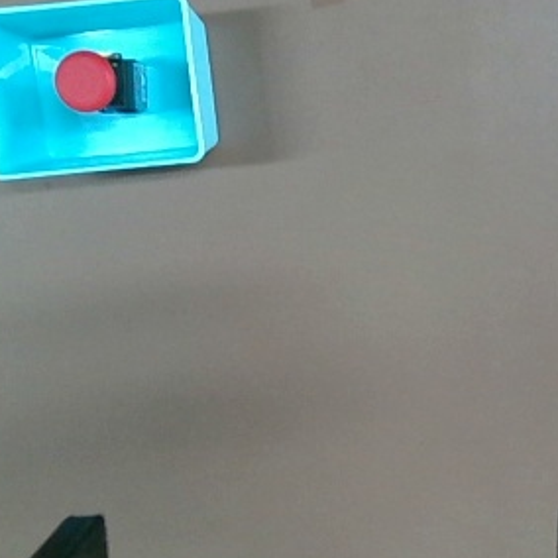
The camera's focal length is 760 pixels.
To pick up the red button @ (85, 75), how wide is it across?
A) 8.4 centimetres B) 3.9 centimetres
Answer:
B
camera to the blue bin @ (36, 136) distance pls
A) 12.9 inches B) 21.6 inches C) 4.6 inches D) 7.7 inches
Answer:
B
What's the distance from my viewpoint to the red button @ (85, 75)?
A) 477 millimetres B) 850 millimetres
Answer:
A
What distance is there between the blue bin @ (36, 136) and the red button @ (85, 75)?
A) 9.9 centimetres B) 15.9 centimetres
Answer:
A
